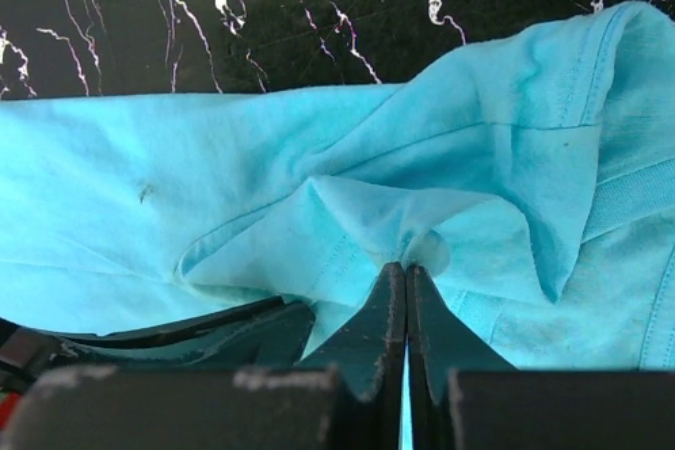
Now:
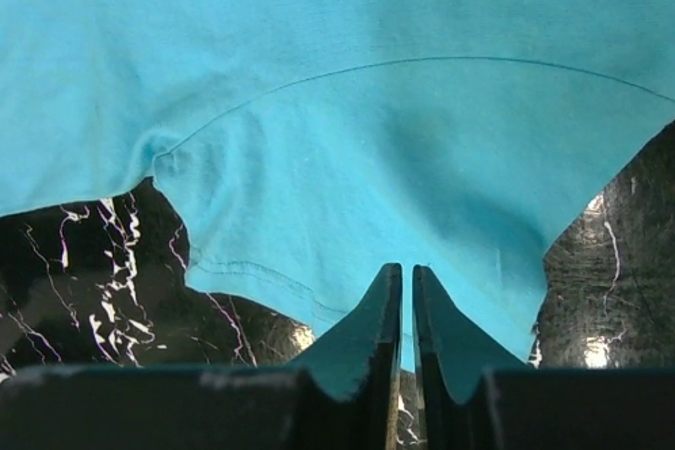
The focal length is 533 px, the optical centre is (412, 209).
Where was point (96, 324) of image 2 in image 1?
out of view
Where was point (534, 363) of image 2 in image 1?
on the gripper
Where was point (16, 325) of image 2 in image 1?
out of view
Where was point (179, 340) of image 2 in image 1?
out of view
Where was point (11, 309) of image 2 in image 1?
out of view
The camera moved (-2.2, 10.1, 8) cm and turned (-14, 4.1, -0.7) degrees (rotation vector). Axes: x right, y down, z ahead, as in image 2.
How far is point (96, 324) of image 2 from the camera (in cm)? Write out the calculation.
Match in image 1: out of view, so can't triangulate
Depth: about 30.7 cm
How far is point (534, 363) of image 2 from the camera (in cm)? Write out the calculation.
Match in image 1: it moves with the camera, so can't triangulate
Depth: about 8.1 cm
